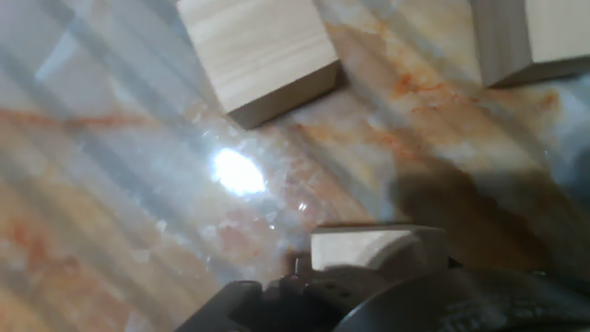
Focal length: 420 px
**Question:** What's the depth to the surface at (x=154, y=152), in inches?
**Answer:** 10.1 in

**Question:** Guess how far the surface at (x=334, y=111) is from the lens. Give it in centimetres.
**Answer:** 25.5 cm

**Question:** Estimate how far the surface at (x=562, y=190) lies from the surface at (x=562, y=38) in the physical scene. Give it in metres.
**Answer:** 0.100 m

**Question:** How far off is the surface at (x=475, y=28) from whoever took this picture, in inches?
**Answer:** 10.0 in

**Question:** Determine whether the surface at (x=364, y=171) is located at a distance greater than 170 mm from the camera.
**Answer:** yes

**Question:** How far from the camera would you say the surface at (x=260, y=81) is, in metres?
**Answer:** 0.199 m

